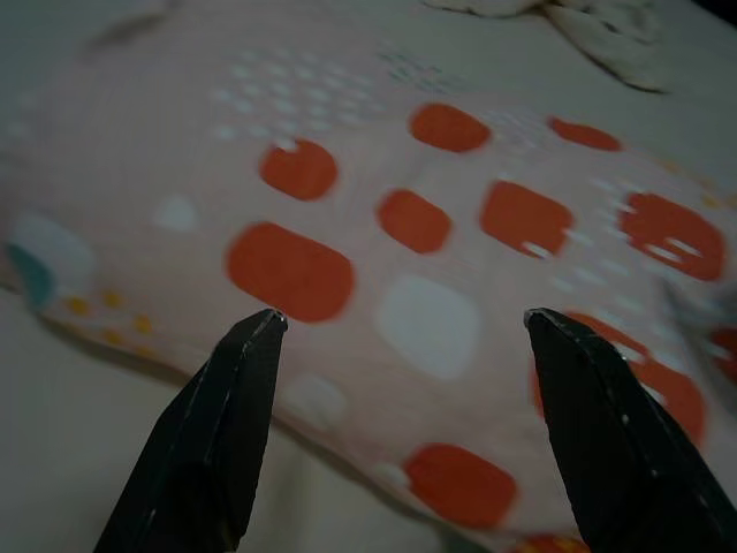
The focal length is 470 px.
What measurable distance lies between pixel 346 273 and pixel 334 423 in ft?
0.274

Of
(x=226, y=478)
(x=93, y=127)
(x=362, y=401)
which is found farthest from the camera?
(x=93, y=127)

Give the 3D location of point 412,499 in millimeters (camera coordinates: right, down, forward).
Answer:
(25, 130, 267)

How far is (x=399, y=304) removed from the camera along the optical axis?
10.05 inches

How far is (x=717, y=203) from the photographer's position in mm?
328

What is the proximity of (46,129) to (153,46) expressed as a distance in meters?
0.106

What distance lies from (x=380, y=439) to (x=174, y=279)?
0.149 metres

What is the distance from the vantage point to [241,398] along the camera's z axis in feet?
0.263

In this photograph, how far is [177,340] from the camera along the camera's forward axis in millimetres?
271

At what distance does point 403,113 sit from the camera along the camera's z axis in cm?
34.8

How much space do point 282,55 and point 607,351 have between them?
1.181 feet

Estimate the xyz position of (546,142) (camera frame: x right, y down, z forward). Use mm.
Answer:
(132, -97, 348)

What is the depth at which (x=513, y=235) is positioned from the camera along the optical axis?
0.281 meters

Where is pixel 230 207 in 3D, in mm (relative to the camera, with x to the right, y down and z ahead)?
(-84, -39, 282)

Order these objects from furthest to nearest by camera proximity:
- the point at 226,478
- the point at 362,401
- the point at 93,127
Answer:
the point at 93,127 > the point at 362,401 > the point at 226,478

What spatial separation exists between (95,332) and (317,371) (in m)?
0.153

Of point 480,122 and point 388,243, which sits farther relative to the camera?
point 480,122

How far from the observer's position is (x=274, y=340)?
0.347ft

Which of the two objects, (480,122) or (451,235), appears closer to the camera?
(451,235)

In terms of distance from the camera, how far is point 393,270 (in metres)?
0.264

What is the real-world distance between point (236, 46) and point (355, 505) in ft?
1.150

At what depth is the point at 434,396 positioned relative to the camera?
24.3 cm
